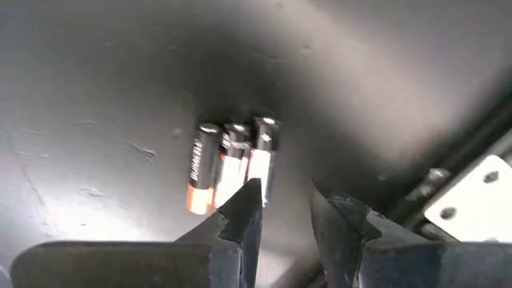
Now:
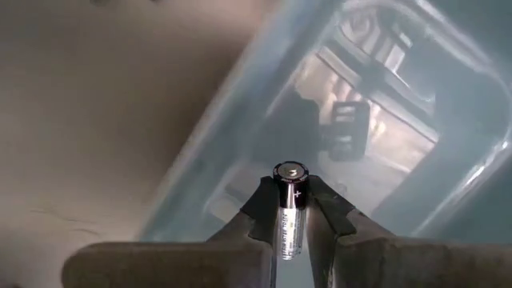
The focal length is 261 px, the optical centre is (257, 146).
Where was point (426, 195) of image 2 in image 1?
out of view
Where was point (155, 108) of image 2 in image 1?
out of view
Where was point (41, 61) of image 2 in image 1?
out of view
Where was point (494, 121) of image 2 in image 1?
out of view
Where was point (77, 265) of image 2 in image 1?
on the gripper
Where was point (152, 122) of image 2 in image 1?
out of view
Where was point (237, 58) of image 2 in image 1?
out of view
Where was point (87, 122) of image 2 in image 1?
out of view
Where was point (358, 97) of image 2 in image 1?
out of view
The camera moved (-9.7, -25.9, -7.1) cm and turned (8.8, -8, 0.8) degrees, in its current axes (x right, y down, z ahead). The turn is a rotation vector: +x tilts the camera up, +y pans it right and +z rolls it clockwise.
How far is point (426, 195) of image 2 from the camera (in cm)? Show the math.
In image 1: out of view, so can't triangulate
Depth ≈ 12.6 cm
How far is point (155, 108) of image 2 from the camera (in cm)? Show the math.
In image 1: out of view, so can't triangulate
Depth ≈ 11.8 cm
